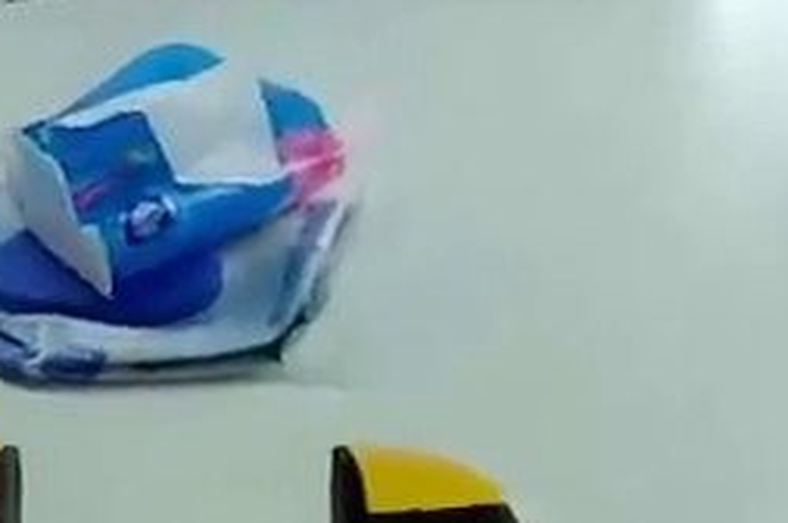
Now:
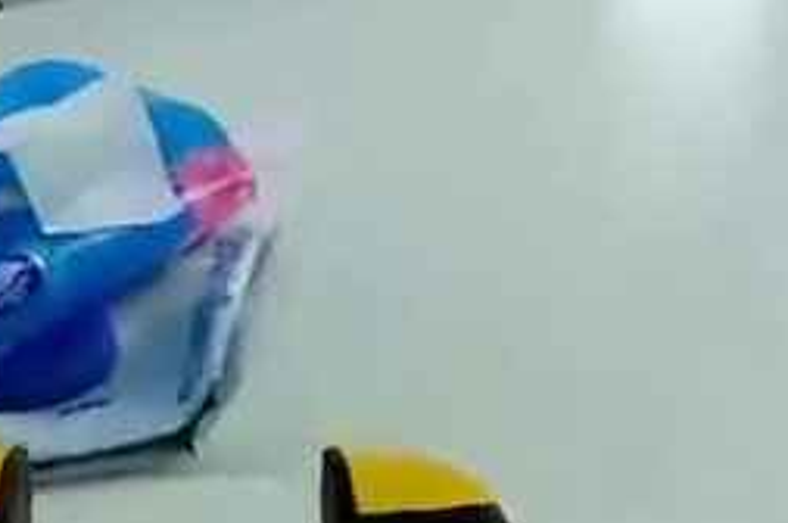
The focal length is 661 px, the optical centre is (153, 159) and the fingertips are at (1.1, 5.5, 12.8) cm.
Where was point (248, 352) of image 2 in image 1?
[331, 291]
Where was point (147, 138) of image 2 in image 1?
[261, 115]
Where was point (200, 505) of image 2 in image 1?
[282, 407]
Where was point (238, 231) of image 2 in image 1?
[326, 200]
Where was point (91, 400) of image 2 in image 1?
[198, 319]
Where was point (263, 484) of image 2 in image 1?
[333, 395]
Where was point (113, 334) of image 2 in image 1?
[220, 271]
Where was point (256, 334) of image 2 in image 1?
[339, 278]
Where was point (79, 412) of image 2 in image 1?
[188, 327]
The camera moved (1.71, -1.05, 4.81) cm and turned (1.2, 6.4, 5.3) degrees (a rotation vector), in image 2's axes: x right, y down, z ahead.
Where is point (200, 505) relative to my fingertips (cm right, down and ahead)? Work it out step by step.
Match in image 1: (282, 407)
Lens distortion: too large to triangulate
Depth ≈ 16.8 cm
Right of the camera ≈ 1.3 cm
Down from the camera ≈ 9.8 cm
From the fingertips = (right, down, depth) - fingertips = (1.3, 9.8, 16.8) - (1.1, 5.5, 12.8) = (0.2, 4.3, 4.0) cm
Between the fingers? no
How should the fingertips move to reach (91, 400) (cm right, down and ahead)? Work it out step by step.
Match in image 1: (198, 319)
Lens distortion: too large to triangulate
Depth ≈ 20.6 cm
Right of the camera ≈ -2.0 cm
Down from the camera ≈ 7.9 cm
From the fingertips = (right, down, depth) - fingertips = (-2.0, 7.9, 20.6) - (1.1, 5.5, 12.8) = (-3.1, 2.4, 7.8) cm
Between the fingers? no
